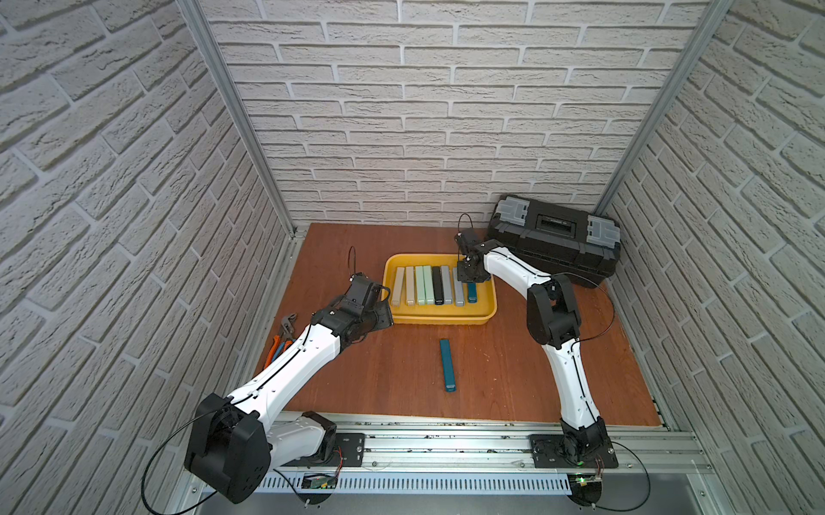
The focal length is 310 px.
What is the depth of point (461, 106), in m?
0.90
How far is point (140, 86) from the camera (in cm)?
59.1
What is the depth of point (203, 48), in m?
0.76
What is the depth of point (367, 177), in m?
1.10
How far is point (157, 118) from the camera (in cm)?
62.5
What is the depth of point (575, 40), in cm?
77.3
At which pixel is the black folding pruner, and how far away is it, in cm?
(436, 273), 106.2 cm
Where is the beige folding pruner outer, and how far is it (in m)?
(399, 274), 1.057 m
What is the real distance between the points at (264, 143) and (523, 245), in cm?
89.1
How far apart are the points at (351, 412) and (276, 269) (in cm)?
62.0
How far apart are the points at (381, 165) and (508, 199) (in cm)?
45.3
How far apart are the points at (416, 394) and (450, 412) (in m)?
0.10
